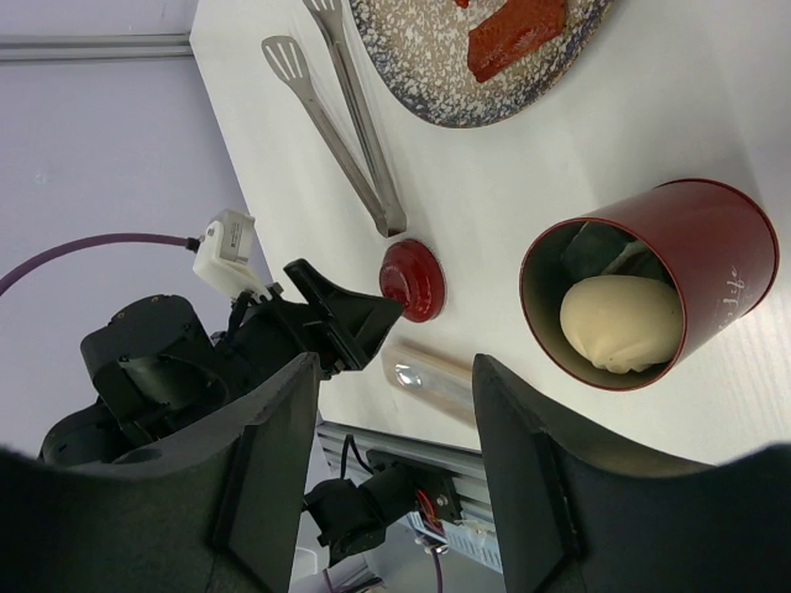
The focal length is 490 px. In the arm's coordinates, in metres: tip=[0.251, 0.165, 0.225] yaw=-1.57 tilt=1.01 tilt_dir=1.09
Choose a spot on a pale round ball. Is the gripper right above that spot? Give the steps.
Pale round ball: pixel (618, 324)
Going straight down, the gripper lands at: (651, 259)
Gap right in the image: about 0.004 m
Gap up in the image: about -0.024 m
Image right, in the arm's axes = (cos(yaw), sin(yaw)) = (cos(-1.57), sin(-1.57)) = (0.001, -1.000)
Image up, in the arm's axes = (-sin(yaw), cos(yaw)) = (1.000, 0.001)
Move = gap right * image right + gap up * image up = 0.004 * (0.001, -1.000) + (-0.024) * (1.000, 0.001) = (-0.024, -0.004) m
Goal = tip + move = (0.251, 0.165) + (-0.024, -0.004) = (0.227, 0.161) m
Distance to move = sqrt((-0.024)^2 + (-0.004)^2) = 0.024 m
Lined up (within 0.02 m)? 0.024 >= 0.02, so no
